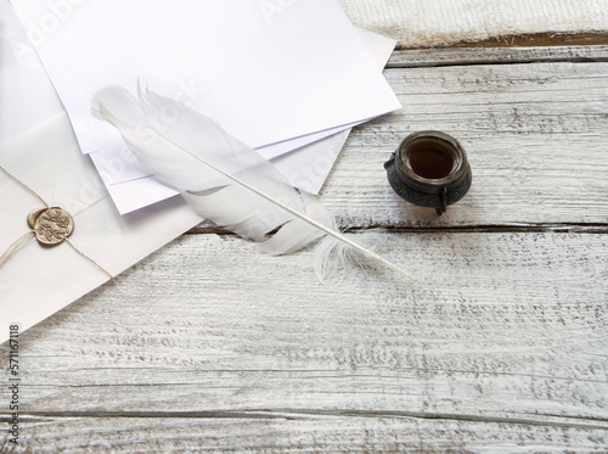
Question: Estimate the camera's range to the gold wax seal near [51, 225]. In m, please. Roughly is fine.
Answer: 0.54 metres

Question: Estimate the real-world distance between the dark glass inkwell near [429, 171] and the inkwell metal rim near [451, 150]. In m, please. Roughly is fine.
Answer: 0.02 metres

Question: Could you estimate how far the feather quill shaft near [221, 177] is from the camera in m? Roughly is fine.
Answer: 0.55 metres

